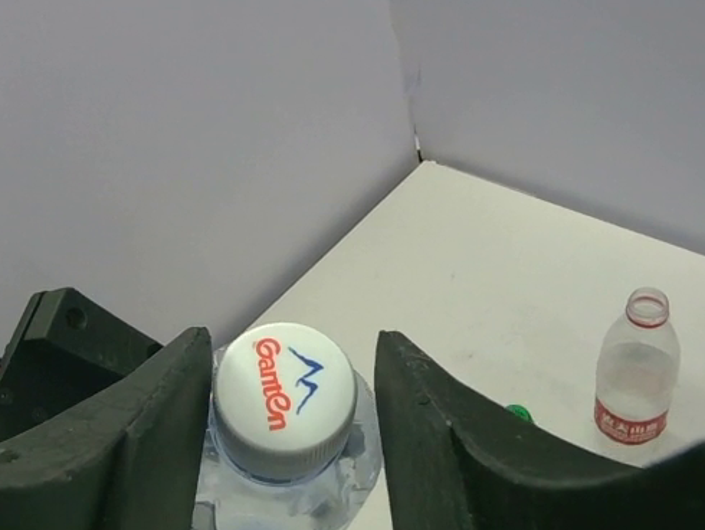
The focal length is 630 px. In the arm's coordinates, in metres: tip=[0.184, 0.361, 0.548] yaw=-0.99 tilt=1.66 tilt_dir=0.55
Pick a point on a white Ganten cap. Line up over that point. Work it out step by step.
White Ganten cap: pixel (284, 375)
Going straight down, the gripper lands at: (290, 336)
Gap right in the image ≈ 0.000 m
Gap up in the image ≈ -0.015 m
Image right, in the arm's axes = (cos(yaw), sin(yaw)) = (cos(-0.99), sin(-0.99)) = (0.549, -0.836)
Image up, in the arm's axes = (-sin(yaw), cos(yaw)) = (0.836, 0.549)
Move = gap right · image right + gap up · image up = 0.000 · (0.549, -0.836) + (-0.015) · (0.836, 0.549) = (-0.013, -0.008) m
Goal = tip + move = (0.184, 0.361) + (-0.013, -0.008) = (0.171, 0.353) m
Distance to move = √((-0.013)² + (-0.008)²) = 0.015 m
Lined up to begin with (within 0.02 m)? 0.015 < 0.02, so yes
